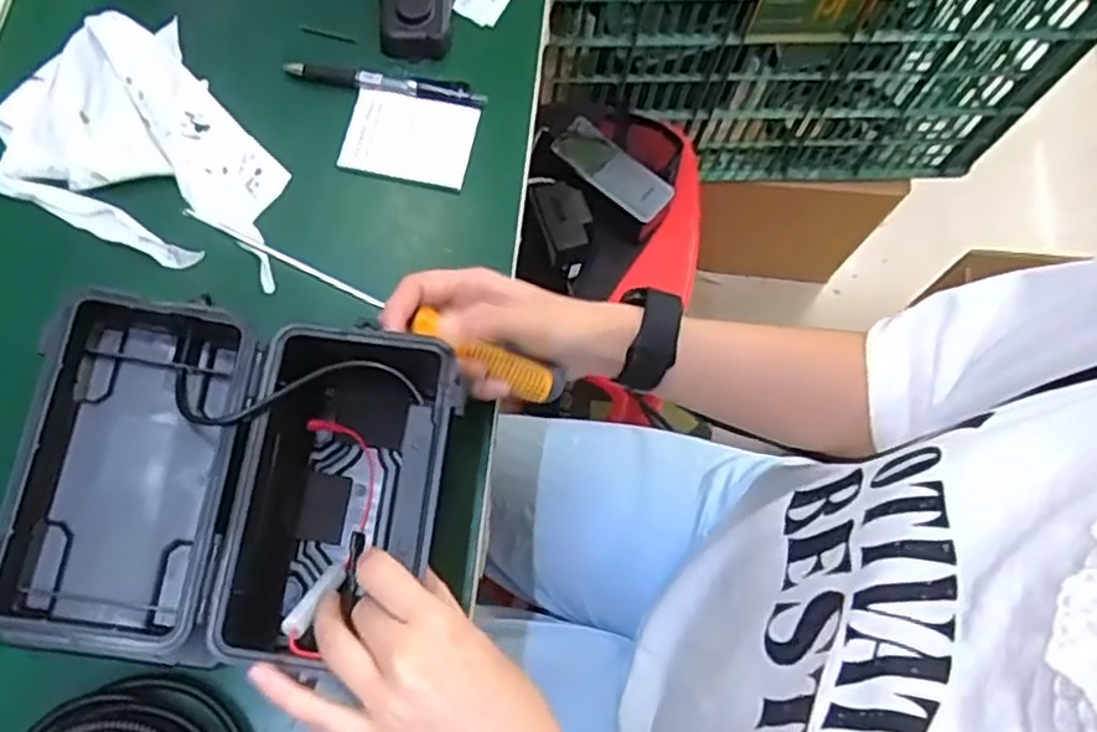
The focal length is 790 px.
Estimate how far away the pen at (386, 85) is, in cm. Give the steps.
Opposite edges: (283, 68), (486, 99)
True span across the line of sight ≈ 14.5 cm
Span in pixels = sqrt((486 - 283)^2 + (99 - 68)^2) = 205 px
Depth = focal length * true span / span in pixels = 790 * 14.5 / 205 = 55.9 cm
